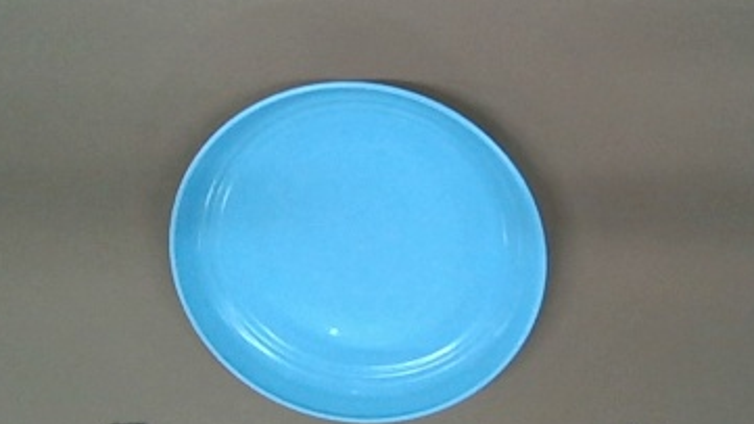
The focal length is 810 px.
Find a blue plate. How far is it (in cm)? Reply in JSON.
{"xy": [356, 237], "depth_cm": 43.9}
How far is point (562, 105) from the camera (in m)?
0.41
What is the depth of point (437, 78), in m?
0.41
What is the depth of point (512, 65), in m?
0.41
